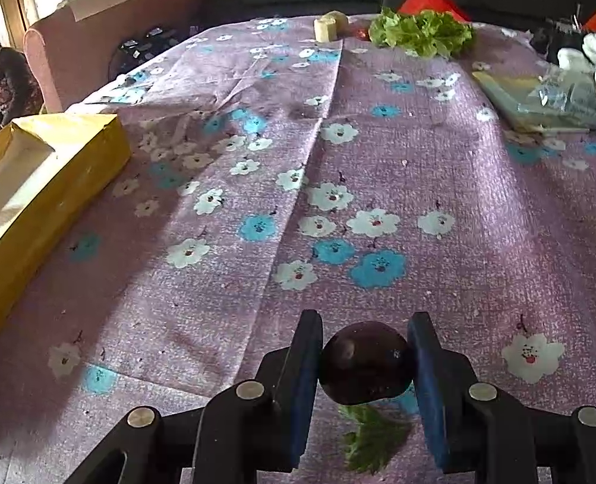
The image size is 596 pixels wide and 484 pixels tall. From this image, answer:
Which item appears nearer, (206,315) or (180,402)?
(180,402)

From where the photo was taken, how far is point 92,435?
0.440ft

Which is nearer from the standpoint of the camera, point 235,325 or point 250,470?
point 250,470

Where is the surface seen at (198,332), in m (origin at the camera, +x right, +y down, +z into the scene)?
(-0.048, 0.043, 0.166)

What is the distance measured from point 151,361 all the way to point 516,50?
0.494m

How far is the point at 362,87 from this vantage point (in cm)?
31.8

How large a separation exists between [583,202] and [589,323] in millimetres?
91

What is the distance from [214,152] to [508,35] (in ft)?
1.375

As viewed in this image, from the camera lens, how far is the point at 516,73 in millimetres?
308

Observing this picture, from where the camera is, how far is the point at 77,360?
0.164 m

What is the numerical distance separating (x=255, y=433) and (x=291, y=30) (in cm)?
56.4

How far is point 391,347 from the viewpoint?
0.100m

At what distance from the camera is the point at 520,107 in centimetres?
23.7

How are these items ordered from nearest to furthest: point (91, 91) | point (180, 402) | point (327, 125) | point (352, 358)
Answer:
point (352, 358) < point (180, 402) < point (327, 125) < point (91, 91)

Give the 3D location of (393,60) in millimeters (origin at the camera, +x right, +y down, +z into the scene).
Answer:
(101, -205, 364)

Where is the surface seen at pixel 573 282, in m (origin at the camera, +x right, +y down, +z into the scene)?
(0.129, 0.021, 0.137)

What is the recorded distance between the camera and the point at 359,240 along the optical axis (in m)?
0.187

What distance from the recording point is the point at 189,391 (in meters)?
0.146

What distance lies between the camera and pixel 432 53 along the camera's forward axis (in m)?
0.310

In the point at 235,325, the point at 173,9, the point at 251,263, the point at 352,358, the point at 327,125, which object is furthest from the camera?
the point at 173,9

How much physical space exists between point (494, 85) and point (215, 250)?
0.900ft

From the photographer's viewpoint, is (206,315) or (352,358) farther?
(206,315)

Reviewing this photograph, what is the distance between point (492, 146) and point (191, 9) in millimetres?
1754
